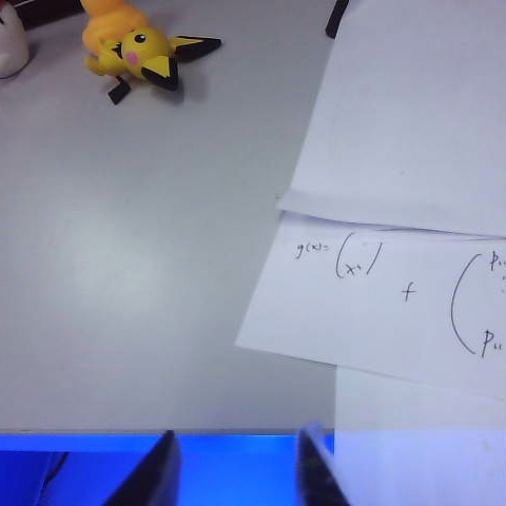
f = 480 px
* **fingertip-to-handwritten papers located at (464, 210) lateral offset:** right by 8 cm
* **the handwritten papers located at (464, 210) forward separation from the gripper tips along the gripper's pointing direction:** 11 cm
